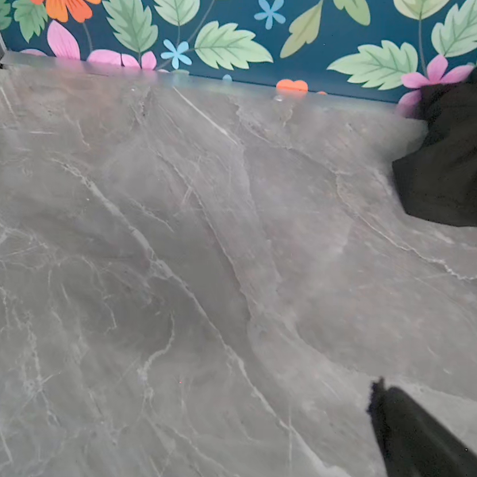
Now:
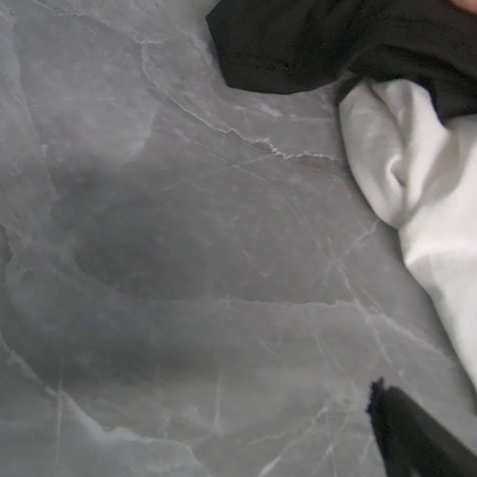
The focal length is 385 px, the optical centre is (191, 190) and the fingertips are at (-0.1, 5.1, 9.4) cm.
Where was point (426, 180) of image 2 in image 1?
out of view
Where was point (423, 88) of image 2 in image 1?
out of view
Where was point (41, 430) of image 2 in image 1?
[277, 452]
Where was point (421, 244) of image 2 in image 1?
out of view
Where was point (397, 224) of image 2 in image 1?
out of view
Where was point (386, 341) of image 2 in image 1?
out of view
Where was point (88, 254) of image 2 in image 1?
[305, 326]
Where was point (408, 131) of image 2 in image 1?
out of view
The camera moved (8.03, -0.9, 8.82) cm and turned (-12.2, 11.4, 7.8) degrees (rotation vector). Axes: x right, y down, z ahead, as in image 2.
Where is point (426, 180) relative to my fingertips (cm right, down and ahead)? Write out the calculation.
In image 1: out of view, so can't triangulate
Estimated depth ≈ 18.4 cm
Right of the camera = (x - centre x) · depth / focal length = (426 - 191) · 18.4 / 385 = 11.2 cm
Down from the camera = (y - centre y) · depth / focal length = (180 - 190) · 18.4 / 385 = -0.5 cm
Offset = (right, down, depth) - fingertips = (11.2, -0.5, 18.4) - (-0.1, 5.1, 9.4) = (11.3, -5.6, 9.0) cm
Between the fingers? no
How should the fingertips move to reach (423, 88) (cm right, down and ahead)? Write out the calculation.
In image 1: out of view, so can't triangulate
Estimated depth ≈ 19.7 cm
Right of the camera ≈ 12.0 cm
Down from the camera ≈ -4.9 cm
Offset = (right, down, depth) - fingertips = (12.0, -4.9, 19.7) - (-0.1, 5.1, 9.4) = (12.1, -10.0, 10.3) cm
Between the fingers? no
